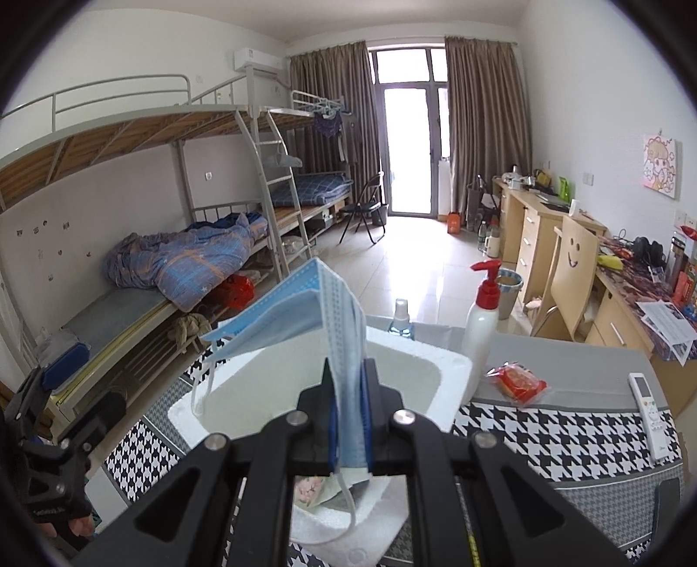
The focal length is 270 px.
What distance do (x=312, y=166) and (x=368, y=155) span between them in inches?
35.02

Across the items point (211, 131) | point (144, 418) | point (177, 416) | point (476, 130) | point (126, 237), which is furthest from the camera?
point (476, 130)

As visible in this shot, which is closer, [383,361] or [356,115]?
[383,361]

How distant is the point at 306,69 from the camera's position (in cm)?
288.7

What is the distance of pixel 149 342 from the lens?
150.0 centimetres

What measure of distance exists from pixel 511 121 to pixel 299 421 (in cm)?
392.3

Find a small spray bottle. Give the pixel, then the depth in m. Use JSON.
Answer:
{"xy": [401, 315], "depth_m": 0.341}

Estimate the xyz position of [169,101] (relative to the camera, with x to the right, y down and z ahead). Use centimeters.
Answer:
(-171.0, -186.4, 157.8)

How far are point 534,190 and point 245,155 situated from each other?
322.5 centimetres

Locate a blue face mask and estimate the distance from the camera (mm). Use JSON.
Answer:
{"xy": [296, 314], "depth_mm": 123}

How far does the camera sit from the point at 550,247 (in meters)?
1.332

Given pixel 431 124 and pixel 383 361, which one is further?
pixel 431 124

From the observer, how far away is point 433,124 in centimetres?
298.9

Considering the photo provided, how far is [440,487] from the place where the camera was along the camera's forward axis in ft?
0.158

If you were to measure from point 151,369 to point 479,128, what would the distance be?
164.46 inches

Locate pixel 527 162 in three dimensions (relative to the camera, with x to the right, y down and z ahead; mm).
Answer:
(2341, -1767, 2582)

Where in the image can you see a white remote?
(651, 414)

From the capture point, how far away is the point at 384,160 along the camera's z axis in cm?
345.1

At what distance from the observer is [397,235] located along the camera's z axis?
3129 mm

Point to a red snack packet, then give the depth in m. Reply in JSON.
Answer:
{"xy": [518, 384], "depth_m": 0.314}

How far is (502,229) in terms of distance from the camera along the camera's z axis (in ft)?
7.623

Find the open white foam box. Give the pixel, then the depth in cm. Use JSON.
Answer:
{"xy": [435, 353], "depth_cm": 20.2}
